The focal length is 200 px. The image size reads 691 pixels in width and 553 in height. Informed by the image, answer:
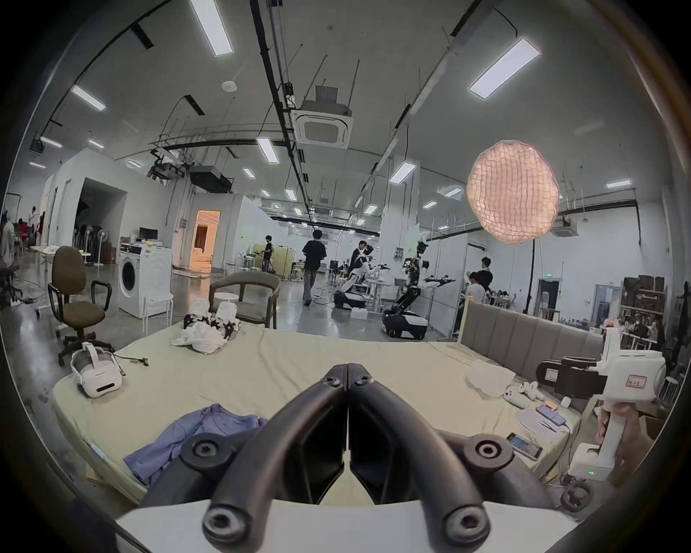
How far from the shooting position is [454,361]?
105.1cm

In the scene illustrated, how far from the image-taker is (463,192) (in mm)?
7131

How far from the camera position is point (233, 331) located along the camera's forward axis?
1.052m

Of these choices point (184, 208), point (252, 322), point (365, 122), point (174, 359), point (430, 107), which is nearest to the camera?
point (174, 359)

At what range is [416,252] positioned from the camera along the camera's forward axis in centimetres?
314.7

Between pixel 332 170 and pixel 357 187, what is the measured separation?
1413mm

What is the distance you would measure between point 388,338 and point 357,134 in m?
5.979

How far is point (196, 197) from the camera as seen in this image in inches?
236.21

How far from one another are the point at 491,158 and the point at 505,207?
0.410 m

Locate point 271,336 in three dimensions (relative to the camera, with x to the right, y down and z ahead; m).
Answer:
(-0.436, 0.351, 1.117)

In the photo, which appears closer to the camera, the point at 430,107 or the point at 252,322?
the point at 252,322

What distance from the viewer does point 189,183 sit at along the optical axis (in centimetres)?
564.7

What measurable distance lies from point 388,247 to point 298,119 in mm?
4765

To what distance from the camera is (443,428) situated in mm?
493

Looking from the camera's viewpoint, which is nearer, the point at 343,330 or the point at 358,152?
the point at 343,330

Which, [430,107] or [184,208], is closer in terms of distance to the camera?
[430,107]

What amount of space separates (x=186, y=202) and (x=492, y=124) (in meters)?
10.021

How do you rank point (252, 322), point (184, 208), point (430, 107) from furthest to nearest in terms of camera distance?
1. point (184, 208)
2. point (430, 107)
3. point (252, 322)

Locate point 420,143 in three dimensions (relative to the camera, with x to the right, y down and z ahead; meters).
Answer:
(2.327, -4.160, 5.188)

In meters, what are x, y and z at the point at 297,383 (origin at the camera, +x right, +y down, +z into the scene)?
(-0.184, 0.405, 0.694)

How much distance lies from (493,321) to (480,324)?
13.1cm

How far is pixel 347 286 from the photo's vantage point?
4.594 meters

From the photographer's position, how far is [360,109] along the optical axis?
4262 millimetres
